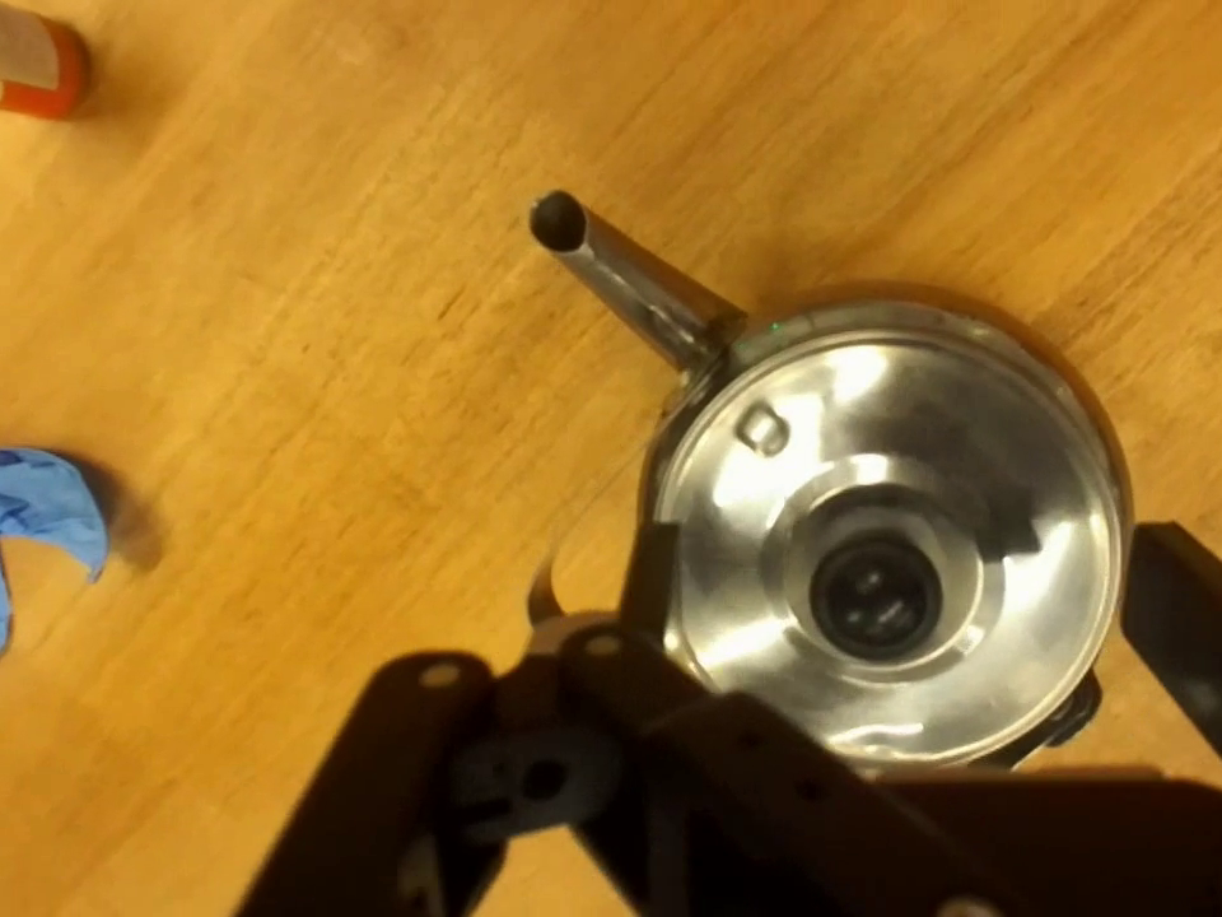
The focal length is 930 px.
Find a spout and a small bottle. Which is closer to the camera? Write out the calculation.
Spout: pixel (684, 320), depth: about 20.8 cm
Small bottle: pixel (5, 55), depth: about 24.1 cm
Compare the depths: 20.8 < 24.1
Closer: spout
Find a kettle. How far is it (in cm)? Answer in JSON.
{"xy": [887, 479], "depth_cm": 17.9}
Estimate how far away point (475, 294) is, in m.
0.269
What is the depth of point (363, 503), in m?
0.289
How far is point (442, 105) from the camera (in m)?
0.259
